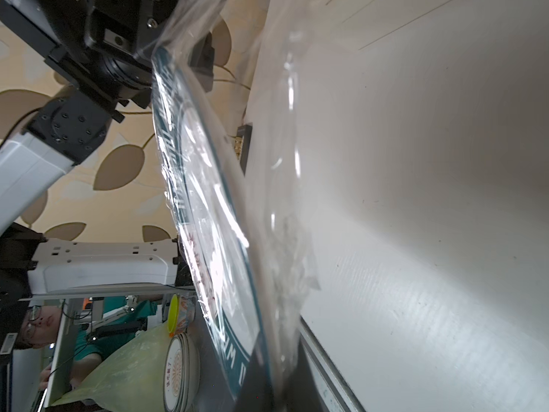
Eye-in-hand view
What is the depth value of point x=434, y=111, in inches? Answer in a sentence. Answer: From the lens, point x=434, y=111 is about 9 inches away.
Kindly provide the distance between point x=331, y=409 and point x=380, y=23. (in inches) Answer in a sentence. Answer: From point x=331, y=409 to point x=380, y=23 it is 16 inches.
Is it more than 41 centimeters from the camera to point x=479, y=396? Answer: No
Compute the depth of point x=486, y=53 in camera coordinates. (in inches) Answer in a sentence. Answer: Along the camera's viewing axis, point x=486, y=53 is 8 inches out.
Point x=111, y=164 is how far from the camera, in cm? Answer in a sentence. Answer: The distance between the lens and point x=111, y=164 is 65 centimeters.
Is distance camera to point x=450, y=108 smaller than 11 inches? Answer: Yes
